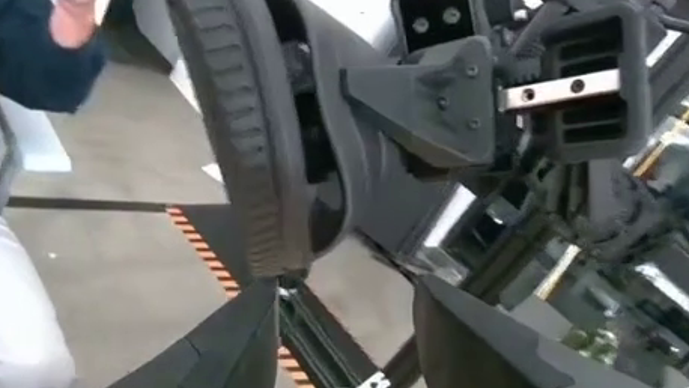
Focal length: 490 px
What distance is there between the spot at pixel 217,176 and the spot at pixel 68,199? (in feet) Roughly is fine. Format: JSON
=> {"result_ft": 3}
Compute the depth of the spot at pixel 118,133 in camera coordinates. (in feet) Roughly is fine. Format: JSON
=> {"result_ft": 9}
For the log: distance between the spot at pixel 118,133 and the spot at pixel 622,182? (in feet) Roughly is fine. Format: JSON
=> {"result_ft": 9}
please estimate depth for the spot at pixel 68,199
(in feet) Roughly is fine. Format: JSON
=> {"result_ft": 7}
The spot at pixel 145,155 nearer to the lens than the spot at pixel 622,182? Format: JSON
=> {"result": false}
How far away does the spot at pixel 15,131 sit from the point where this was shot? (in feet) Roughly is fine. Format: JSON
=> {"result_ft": 3}
